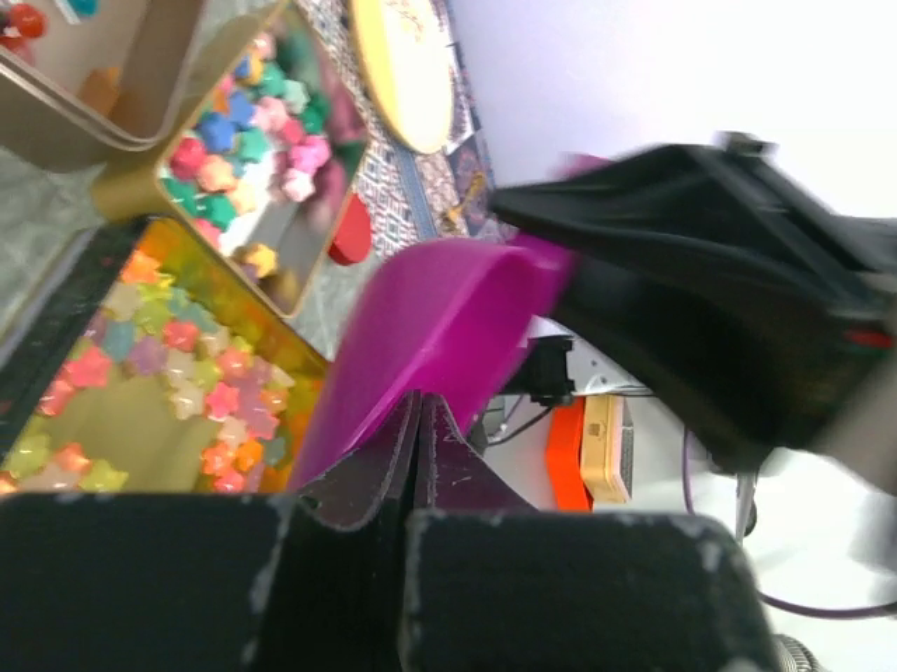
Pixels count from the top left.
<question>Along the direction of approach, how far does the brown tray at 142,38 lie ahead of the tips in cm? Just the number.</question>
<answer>22.5</answer>
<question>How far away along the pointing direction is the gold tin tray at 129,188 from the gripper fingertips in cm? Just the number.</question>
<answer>13.8</answer>
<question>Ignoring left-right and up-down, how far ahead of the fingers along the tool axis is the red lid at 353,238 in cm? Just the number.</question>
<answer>28.0</answer>
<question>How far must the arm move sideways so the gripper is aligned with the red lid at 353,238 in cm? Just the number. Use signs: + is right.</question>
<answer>-7.6</answer>
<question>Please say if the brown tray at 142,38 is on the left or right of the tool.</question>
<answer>left</answer>
